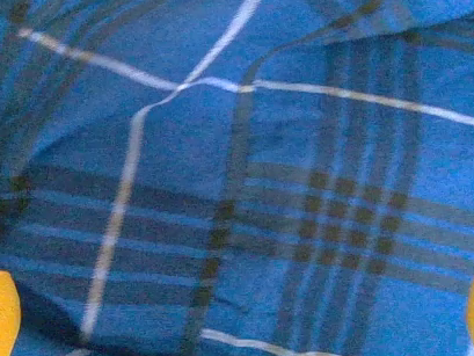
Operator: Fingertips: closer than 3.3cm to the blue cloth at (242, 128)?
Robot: Nope
